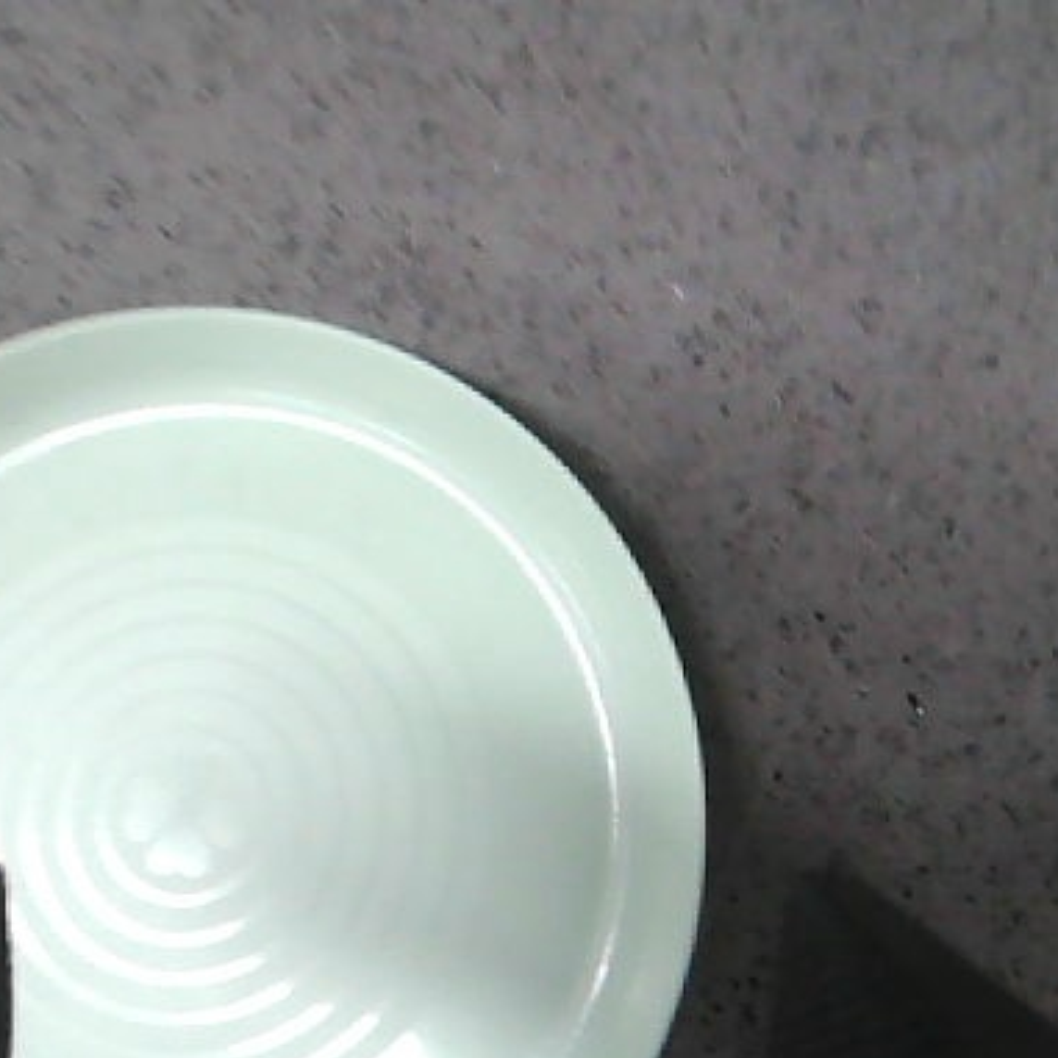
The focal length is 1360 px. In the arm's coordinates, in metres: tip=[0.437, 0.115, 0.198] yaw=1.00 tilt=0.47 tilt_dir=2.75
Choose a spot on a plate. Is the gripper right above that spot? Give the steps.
Plate: pixel (204, 617)
Spot straight below the gripper: (450, 851)
Error right in the image ≈ -0.046 m
Error up in the image ≈ 0.043 m
Image right, in the arm's axes = (cos(yaw), sin(yaw)) = (cos(1.00), sin(1.00)) = (0.540, 0.841)
Image up, in the arm's axes = (-sin(yaw), cos(yaw)) = (-0.841, 0.540)
Move = error right * image right + error up * image up = -0.046 * (0.540, 0.841) + 0.043 * (-0.841, 0.540) = (-0.061, -0.015) m
Goal = tip + move = (0.437, 0.115) + (-0.061, -0.015) = (0.376, 0.100) m
Length of the move = sqrt((-0.061)^2 + (-0.015)^2) = 0.063 m
Lined up (within 0.02 m)? 0.063 >= 0.02, so no
